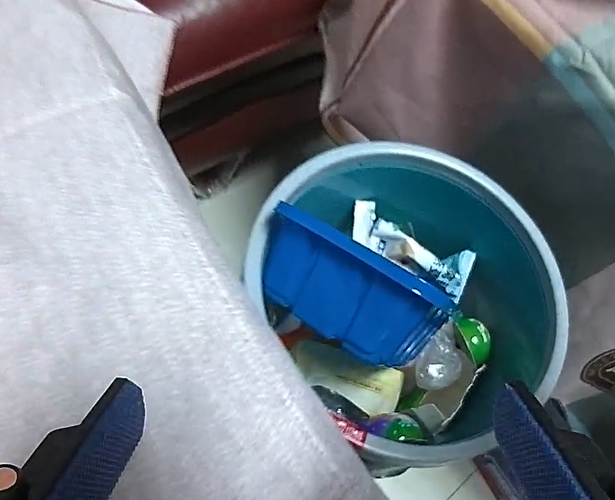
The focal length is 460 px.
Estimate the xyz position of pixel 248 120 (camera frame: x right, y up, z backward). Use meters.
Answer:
(-0.087, 0.192, -0.657)

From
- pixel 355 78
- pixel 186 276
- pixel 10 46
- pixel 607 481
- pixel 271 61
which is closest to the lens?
pixel 607 481

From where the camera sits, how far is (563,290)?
0.304m

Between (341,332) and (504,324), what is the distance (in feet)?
0.627

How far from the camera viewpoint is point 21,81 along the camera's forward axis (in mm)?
245

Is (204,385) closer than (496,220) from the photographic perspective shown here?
Yes

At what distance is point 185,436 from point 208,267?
7.7 cm

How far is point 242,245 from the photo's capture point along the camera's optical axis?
787 mm

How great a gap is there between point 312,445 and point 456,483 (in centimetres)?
58.4

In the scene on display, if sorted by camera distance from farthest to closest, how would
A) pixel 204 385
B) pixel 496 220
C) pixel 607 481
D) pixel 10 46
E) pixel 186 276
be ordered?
pixel 496 220 > pixel 10 46 > pixel 186 276 > pixel 204 385 > pixel 607 481

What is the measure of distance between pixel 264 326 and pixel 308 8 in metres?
0.464

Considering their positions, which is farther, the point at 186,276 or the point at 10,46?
the point at 10,46

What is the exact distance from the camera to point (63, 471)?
0.229 feet

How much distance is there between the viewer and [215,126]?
0.618m

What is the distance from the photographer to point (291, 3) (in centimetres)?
50.9

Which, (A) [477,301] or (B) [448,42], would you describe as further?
(A) [477,301]

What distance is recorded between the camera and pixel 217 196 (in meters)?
0.821

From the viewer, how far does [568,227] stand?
32.9 cm

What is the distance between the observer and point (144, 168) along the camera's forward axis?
228 mm

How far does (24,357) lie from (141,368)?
2.17 inches

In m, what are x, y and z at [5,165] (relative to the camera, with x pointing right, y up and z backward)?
(-0.167, 0.048, -0.213)

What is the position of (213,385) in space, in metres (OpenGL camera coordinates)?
(-0.039, -0.055, -0.180)

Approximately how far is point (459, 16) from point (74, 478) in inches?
15.52
